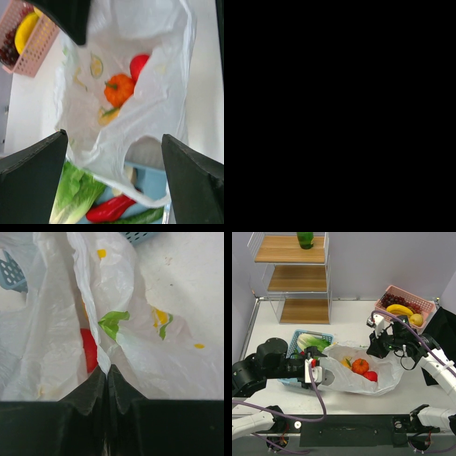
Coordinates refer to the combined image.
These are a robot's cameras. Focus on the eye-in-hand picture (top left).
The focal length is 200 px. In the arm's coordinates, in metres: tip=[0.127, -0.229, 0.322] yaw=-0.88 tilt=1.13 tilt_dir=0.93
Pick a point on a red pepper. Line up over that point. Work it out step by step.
Red pepper: at (110, 210)
Spot straight below the gripper: (185, 148)
Error right in the image ≈ -0.159 m
Error up in the image ≈ -0.134 m
Image right, in the arm's axes = (cos(yaw), sin(yaw)) = (cos(-0.88), sin(-0.88)) = (0.637, -0.771)
Image up, in the arm's axes = (-sin(yaw), cos(yaw)) = (0.771, 0.637)
Move = error right × image right + error up × image up = -0.159 × (0.637, -0.771) + (-0.134) × (0.771, 0.637) = (-0.205, 0.037) m
New position = tip + move = (0.127, -0.229) + (-0.205, 0.037) = (-0.078, -0.192) m
Length of the move = √((-0.205)² + 0.037²) = 0.208 m
Lined up before moving (within 0.02 m)? 0.208 ≥ 0.02, so no
